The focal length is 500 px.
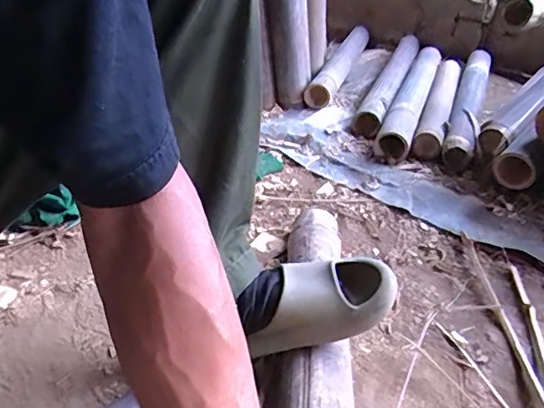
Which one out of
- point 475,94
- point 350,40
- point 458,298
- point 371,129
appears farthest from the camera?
point 350,40

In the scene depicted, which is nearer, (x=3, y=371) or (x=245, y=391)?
(x=245, y=391)

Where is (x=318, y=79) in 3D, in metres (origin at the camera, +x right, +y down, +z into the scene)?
(0.108, -0.289, 1.154)

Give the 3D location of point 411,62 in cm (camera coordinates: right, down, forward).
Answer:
(37.1, -37.6, 132.6)

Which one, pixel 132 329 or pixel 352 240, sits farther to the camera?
pixel 352 240

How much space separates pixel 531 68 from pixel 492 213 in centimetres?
64.6

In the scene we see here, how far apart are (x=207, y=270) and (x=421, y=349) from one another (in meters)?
0.404

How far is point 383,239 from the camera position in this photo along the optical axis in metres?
0.779

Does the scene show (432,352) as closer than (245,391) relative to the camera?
No

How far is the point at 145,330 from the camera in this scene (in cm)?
27.1

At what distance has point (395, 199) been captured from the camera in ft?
2.820

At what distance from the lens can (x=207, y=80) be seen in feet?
1.364

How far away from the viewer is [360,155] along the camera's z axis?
3.179 ft

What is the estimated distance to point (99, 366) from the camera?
1.853ft

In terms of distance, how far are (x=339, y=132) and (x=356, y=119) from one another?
0.048 m

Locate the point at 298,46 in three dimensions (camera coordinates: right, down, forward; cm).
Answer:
(5.9, -35.7, 112.9)

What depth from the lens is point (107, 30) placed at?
230 millimetres

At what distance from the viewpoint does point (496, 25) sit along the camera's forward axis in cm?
143.3

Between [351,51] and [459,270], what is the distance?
2.567ft

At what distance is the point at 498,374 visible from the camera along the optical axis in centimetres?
57.0

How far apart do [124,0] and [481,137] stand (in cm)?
78.4

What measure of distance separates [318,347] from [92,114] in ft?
1.143

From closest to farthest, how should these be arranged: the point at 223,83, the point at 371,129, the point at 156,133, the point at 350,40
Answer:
the point at 156,133 → the point at 223,83 → the point at 371,129 → the point at 350,40
